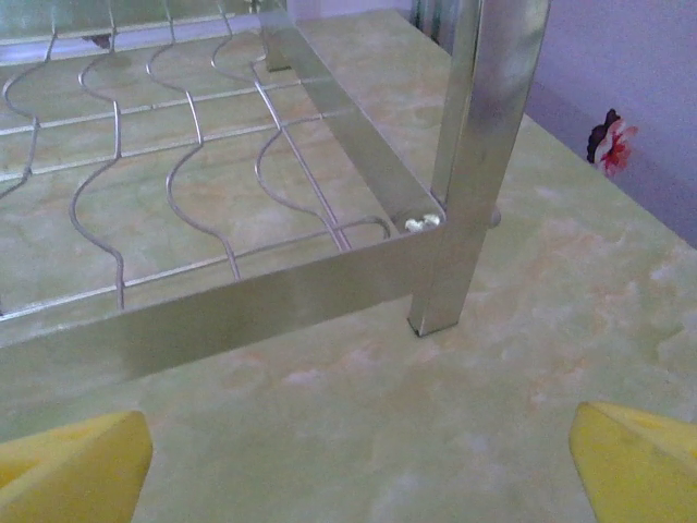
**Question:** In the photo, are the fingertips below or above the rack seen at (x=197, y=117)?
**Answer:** below

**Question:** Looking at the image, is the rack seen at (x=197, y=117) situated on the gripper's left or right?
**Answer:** left

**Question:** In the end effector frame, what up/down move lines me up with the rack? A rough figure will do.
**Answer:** up 0.04 meters

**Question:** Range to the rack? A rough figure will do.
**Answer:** 0.29 meters

